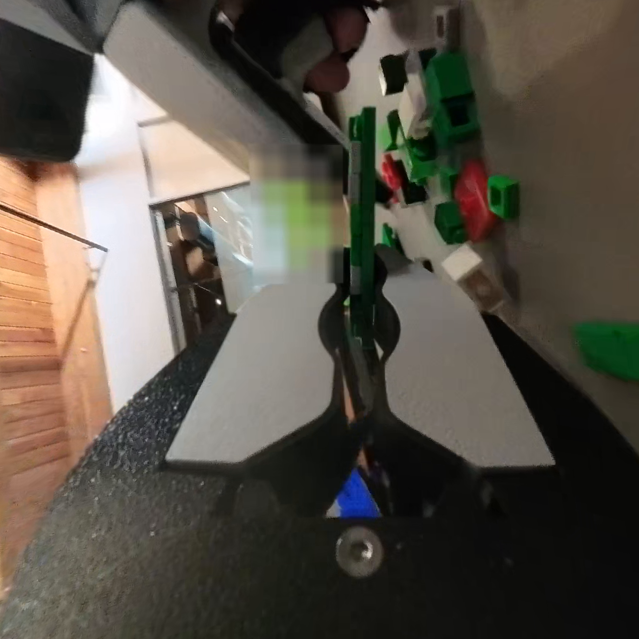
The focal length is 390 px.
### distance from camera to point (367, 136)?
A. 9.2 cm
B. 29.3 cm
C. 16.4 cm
A.

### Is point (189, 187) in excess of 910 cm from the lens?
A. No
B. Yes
A.

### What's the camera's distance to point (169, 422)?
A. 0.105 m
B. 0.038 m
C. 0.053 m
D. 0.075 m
D.

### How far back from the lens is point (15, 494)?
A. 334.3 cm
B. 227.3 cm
A.

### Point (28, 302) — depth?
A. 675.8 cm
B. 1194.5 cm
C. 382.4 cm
C.

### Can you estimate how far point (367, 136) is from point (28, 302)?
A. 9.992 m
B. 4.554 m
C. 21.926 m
B.

